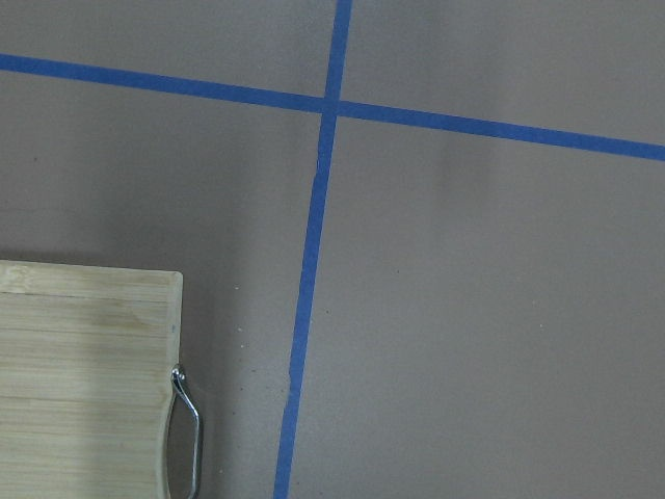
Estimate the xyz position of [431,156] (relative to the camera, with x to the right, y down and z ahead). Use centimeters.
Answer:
(6.8, -6.3, 32.9)

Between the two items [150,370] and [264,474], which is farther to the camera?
[264,474]

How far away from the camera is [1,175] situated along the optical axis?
12.42 inches

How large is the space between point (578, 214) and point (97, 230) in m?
0.332

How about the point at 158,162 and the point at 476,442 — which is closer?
the point at 158,162

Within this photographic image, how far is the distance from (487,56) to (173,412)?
325 mm

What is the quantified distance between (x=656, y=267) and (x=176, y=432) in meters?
0.360

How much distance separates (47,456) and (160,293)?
130 mm

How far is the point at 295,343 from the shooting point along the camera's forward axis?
0.334 m

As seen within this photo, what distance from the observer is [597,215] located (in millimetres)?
338

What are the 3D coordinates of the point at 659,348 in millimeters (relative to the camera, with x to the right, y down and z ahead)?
(238, 74, 348)

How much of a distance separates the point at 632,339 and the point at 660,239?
7.5cm

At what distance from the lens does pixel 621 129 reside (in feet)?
1.096

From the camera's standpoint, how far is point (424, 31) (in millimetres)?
322

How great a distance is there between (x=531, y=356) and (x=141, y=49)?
13.40 inches

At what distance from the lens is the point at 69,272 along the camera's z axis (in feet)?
1.001

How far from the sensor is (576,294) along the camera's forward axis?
34.2 cm

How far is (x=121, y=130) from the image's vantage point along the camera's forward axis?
0.317m

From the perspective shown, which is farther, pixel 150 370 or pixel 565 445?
pixel 565 445

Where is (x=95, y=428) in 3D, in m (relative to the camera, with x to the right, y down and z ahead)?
(-0.155, 0.118, 0.312)

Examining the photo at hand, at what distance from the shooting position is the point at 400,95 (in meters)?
0.325
